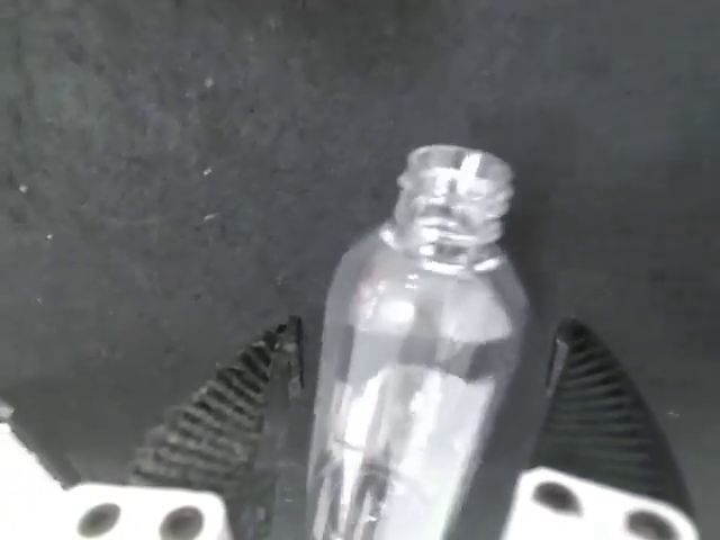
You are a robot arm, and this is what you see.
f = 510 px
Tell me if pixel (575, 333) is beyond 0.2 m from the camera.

no

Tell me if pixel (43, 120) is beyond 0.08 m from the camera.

yes

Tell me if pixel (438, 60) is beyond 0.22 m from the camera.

no

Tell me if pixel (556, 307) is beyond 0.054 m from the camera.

yes

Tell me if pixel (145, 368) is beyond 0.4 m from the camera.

no

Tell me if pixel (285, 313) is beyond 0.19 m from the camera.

no

